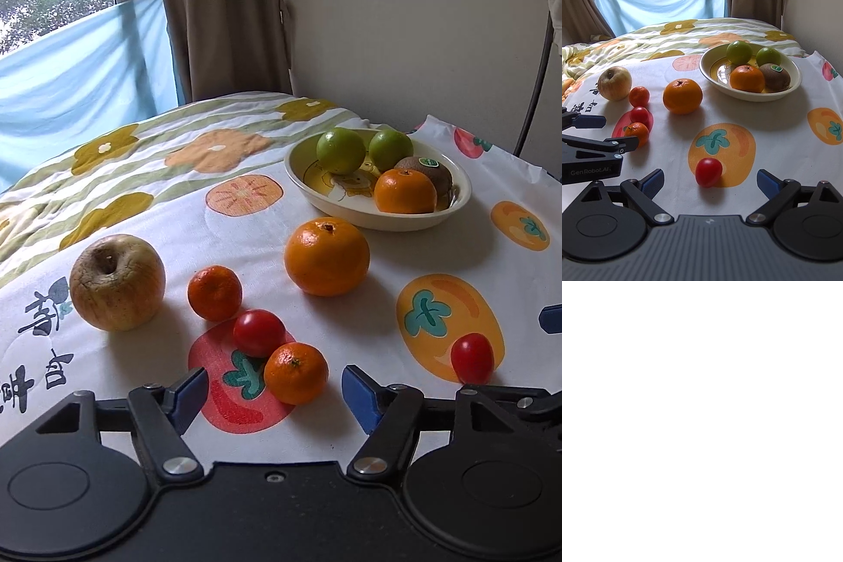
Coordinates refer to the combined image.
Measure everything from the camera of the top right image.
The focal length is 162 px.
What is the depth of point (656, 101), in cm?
27.8
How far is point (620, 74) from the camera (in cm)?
25.4
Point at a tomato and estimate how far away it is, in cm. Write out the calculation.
Position in the image: (708, 172)
Edges: (705, 187), (711, 157)
Apparent size = √((711 − 705)² + (187 − 157)²) = 31 px
True size ≈ 3.5 cm
Distance = focal length × true size / apparent size = 162 × 3.5 / 31 = 18.3 cm
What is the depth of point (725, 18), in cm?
100.5
